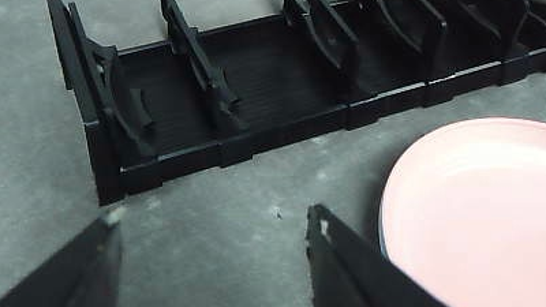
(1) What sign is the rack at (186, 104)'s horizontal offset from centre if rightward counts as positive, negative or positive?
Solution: negative
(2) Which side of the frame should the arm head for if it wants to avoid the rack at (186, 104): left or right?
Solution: right
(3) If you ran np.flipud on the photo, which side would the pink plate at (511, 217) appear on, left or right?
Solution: right
